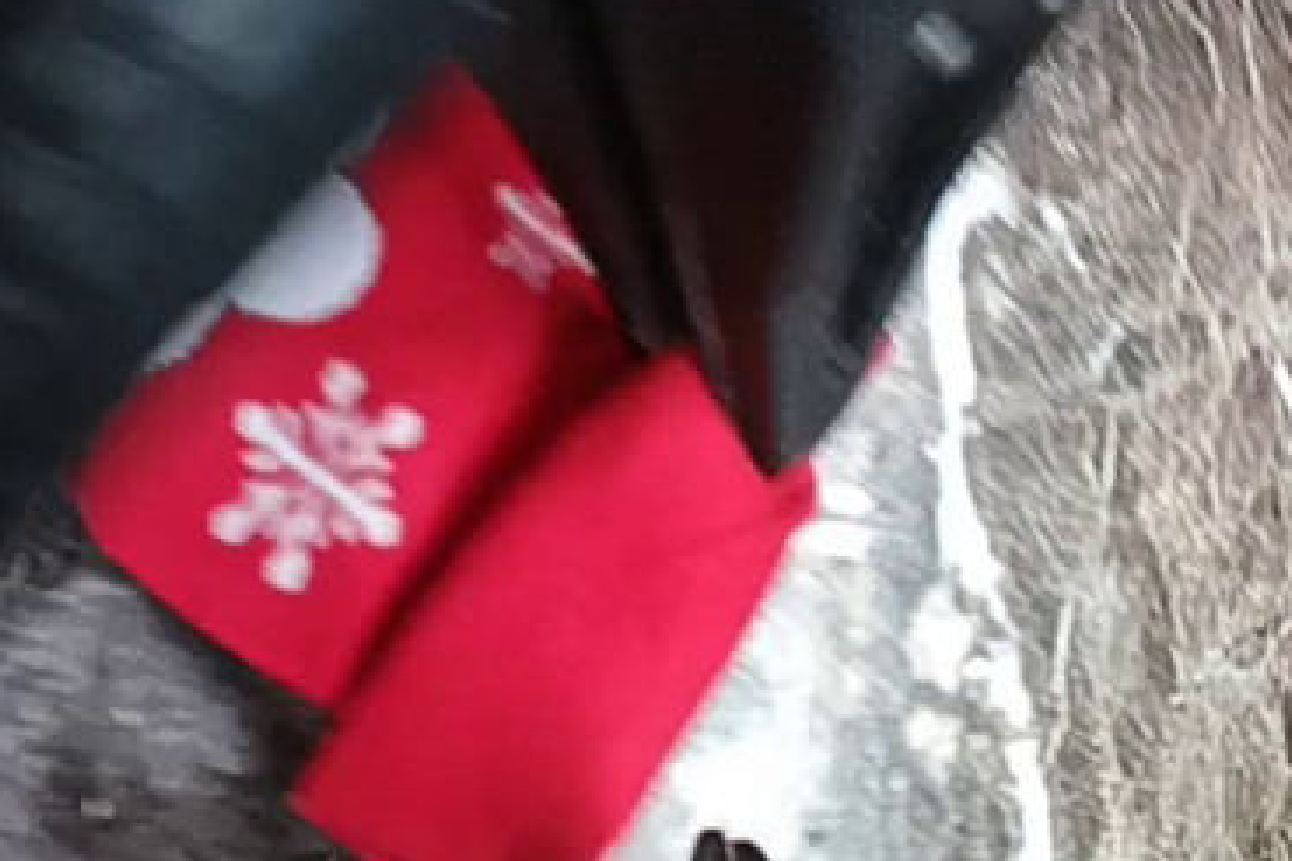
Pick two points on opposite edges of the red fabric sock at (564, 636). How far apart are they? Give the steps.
Physical span ≈ 3.0 cm
Edges: (456, 561), (686, 721)
Span in the image = √((686 − 456)² + (721 − 561)²) = 280 px
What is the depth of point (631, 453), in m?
0.124
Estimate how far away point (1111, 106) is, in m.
0.181
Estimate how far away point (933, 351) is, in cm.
16.1
